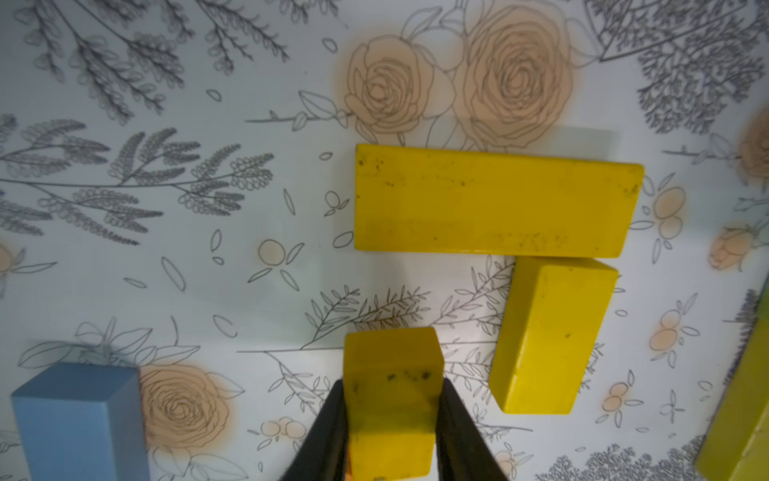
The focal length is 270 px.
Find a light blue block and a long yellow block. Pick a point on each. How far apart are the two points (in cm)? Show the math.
Light blue block: pixel (78, 405), depth ≈ 9.0 cm
Long yellow block: pixel (393, 361), depth ≈ 8.1 cm
Offset across the image ≈ 10.6 cm
Depth offset = 9.0 − 8.1 = 0.9 cm
Distance = √(offset across the image² + depth offset²) = √(10.6² + 0.9²) = 10.6 cm
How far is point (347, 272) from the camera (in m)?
0.101
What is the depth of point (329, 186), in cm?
9.2
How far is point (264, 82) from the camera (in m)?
0.081
